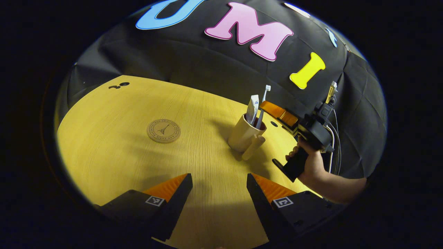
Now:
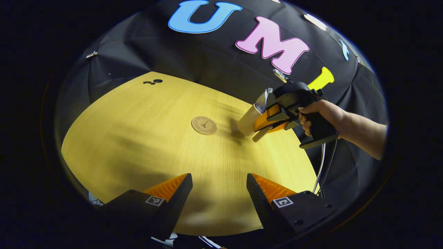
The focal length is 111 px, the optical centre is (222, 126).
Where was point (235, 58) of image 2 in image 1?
[207, 48]
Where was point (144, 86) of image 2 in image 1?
[109, 91]
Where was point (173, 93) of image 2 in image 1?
[136, 96]
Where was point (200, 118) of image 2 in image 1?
[159, 122]
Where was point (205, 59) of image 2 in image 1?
[173, 54]
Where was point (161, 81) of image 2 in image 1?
[128, 83]
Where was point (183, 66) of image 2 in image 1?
[152, 65]
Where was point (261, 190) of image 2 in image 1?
on the gripper
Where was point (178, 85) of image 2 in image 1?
[145, 86]
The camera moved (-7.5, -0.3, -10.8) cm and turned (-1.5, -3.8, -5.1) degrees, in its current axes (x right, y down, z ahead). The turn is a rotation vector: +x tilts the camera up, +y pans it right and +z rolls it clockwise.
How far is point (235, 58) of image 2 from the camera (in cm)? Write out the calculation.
Same point in image 1: (207, 48)
Lens distortion: too large to triangulate
Depth by eye ≈ 46.0 cm
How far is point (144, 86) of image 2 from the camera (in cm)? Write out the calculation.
Same point in image 1: (109, 91)
Lens distortion: too large to triangulate
Depth by eye ≈ 39.6 cm
